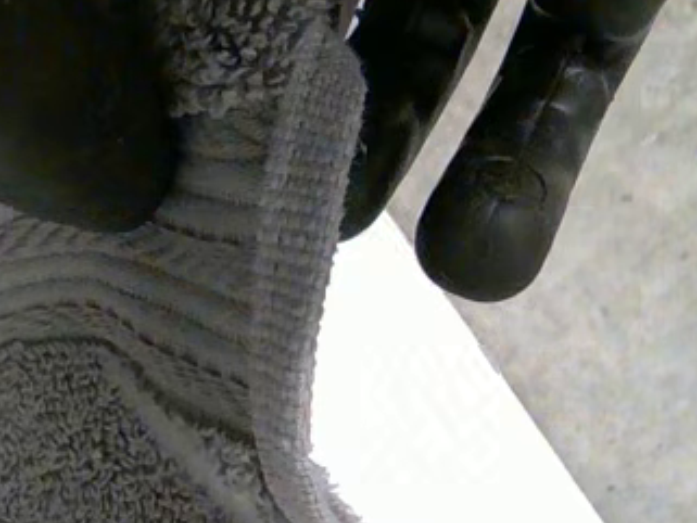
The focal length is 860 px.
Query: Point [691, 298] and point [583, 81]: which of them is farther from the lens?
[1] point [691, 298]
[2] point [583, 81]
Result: 1
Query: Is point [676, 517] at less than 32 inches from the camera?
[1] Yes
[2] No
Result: 1
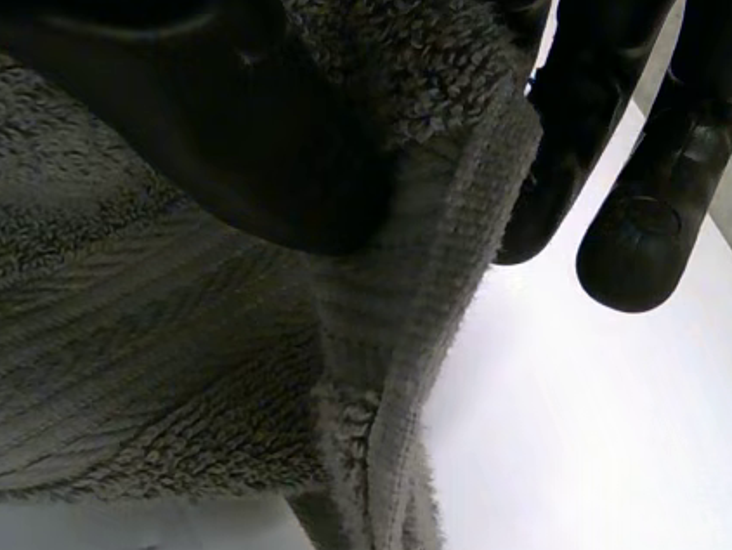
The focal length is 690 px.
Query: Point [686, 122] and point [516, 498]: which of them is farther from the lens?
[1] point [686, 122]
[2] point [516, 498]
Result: 2
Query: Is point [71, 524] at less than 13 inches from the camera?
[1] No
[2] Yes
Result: 2
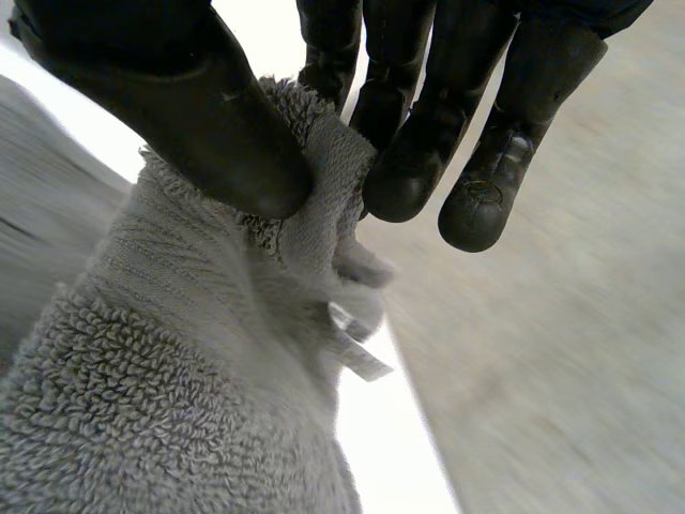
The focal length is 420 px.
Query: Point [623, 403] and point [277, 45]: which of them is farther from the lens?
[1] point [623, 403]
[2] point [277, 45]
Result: 2
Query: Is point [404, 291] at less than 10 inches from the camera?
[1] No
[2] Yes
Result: 1
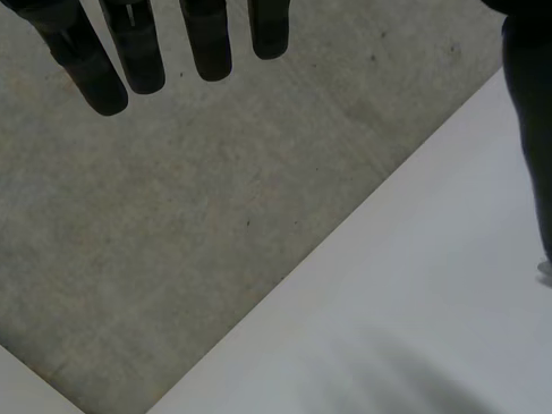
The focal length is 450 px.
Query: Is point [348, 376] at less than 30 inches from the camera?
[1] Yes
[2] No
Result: 1
